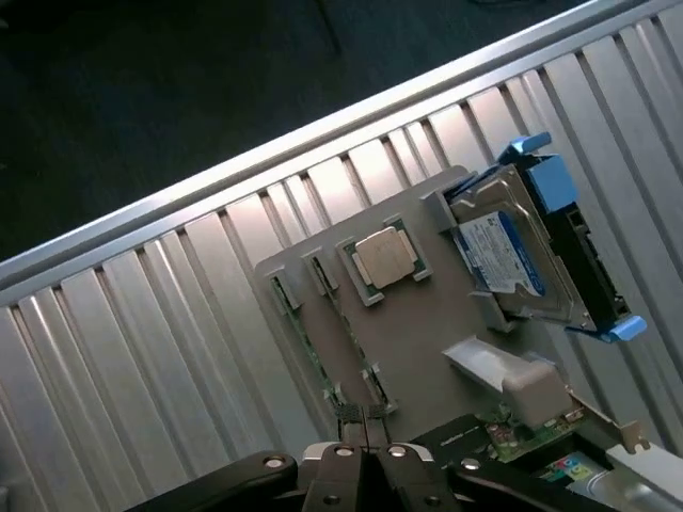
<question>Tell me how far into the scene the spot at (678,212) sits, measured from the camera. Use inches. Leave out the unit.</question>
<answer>15.2</answer>
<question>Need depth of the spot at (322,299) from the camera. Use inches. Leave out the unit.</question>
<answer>14.3</answer>
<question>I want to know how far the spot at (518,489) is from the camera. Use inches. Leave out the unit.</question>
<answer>3.6</answer>
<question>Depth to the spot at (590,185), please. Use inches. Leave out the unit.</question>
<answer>15.1</answer>
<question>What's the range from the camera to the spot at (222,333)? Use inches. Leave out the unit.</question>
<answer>14.5</answer>
